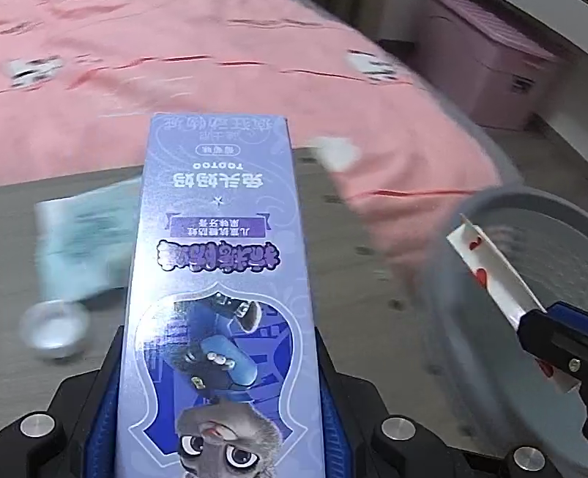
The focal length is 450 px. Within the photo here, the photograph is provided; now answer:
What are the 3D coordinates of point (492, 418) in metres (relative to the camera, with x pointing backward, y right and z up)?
(-0.214, 0.111, -0.094)

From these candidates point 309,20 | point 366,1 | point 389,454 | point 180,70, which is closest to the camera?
point 389,454

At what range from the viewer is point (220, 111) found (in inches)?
19.33

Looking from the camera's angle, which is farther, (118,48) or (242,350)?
(118,48)

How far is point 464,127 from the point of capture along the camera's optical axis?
2.526 feet

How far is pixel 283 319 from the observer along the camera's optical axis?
0.332 ft

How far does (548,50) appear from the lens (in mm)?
1646

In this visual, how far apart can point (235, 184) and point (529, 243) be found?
36.1 centimetres

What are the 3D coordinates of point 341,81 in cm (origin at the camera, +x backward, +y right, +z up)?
(-63.9, 7.6, 23.1)

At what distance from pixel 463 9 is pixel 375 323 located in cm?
192.8

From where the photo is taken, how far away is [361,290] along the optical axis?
281 millimetres

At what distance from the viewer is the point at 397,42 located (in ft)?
7.42

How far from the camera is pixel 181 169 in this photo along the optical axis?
0.12 meters

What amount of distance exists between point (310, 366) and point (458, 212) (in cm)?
25.2

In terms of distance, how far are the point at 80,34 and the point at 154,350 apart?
655mm

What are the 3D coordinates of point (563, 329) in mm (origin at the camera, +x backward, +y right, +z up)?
(-157, 111, -35)

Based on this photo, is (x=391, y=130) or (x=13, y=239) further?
(x=391, y=130)

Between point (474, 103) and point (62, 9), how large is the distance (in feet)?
5.40

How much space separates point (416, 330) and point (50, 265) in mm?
221

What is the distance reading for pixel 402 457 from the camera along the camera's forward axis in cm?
7.1

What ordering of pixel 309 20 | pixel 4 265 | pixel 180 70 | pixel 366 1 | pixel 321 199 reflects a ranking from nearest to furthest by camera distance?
pixel 4 265
pixel 321 199
pixel 180 70
pixel 309 20
pixel 366 1

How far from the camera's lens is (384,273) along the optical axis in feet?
0.97

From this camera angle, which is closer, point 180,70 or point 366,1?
point 180,70
